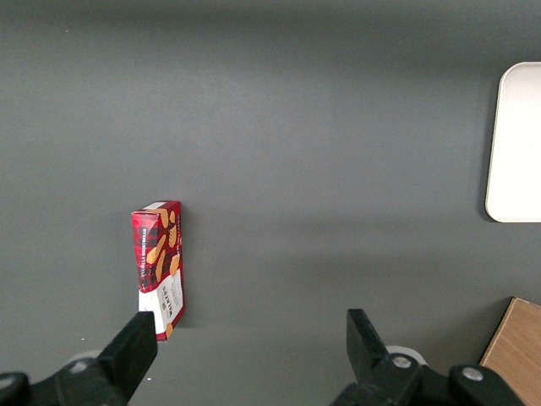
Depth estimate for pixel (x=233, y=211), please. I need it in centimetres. approximately 54.9 cm
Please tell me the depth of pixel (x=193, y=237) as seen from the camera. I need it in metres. approximately 0.555 m
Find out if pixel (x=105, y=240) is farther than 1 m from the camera no
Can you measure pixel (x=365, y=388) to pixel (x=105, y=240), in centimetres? approximately 55.9 cm
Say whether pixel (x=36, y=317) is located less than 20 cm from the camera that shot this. no
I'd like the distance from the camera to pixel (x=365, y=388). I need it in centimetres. approximately 8.3 cm
